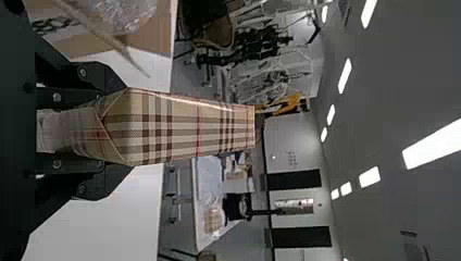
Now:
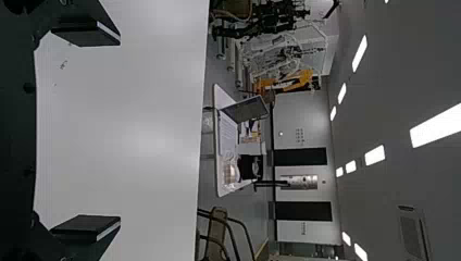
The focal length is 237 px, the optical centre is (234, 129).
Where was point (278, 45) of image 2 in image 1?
[265, 70]
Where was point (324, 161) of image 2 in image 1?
[319, 183]
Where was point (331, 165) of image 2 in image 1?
[326, 187]
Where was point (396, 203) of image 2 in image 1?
[397, 229]
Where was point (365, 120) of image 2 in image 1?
[356, 141]
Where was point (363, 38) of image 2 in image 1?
[347, 61]
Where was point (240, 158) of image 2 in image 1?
[226, 197]
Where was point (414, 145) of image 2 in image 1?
[409, 166]
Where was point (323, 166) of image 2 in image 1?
[318, 189]
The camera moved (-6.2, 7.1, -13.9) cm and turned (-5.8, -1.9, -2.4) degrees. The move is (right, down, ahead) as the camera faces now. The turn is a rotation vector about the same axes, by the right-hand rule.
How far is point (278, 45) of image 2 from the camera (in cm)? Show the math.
In image 1: (265, 70)
Lens distortion: small
Without the rotation = (265, 70) rotated by (5.8, 1.9, 2.4) degrees = (277, 45)
Disparity in x = 277 - 278 = -1 px, too small to triangulate
Depth: about 490.2 cm
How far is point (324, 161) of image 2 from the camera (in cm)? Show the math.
In image 1: (319, 183)
Lens distortion: small
Without the rotation = (319, 183) rotated by (5.8, 1.9, 2.4) degrees = (324, 162)
Disparity in y = 162 - 161 = 1 px, too small to triangulate
Depth: about 1014.9 cm
